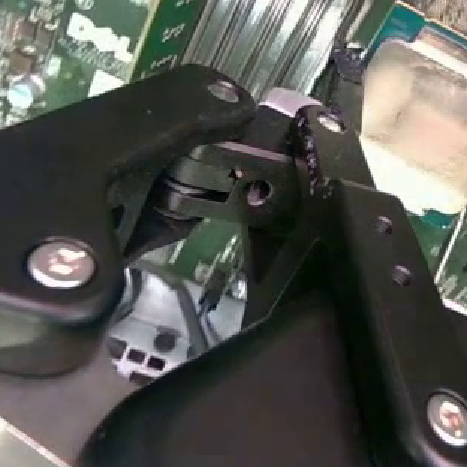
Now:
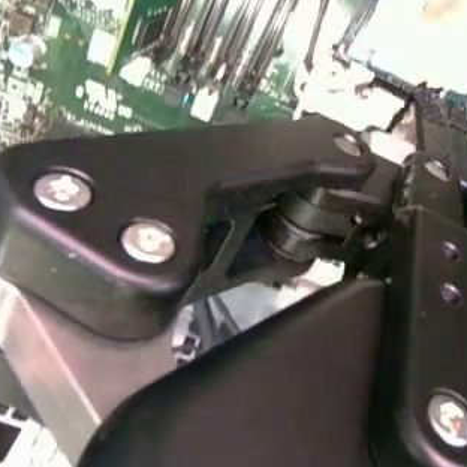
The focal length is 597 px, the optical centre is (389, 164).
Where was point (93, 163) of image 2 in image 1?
on the gripper
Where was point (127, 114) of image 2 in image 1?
hidden
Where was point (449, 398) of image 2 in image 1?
on the gripper
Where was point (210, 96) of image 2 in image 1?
hidden
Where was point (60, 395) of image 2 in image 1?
on the gripper
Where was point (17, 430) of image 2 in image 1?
out of view
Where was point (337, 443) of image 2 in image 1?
on the gripper
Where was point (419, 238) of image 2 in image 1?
on the gripper
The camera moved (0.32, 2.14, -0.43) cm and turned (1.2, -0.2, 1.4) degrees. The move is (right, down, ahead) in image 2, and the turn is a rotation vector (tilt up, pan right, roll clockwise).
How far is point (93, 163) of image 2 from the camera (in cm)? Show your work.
Same point in image 1: it moves with the camera, so can't triangulate
Depth by eye ≈ 7.5 cm
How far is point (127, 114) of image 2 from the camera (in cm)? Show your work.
Same point in image 1: hidden, so can't triangulate
Depth by eye ≈ 21.9 cm
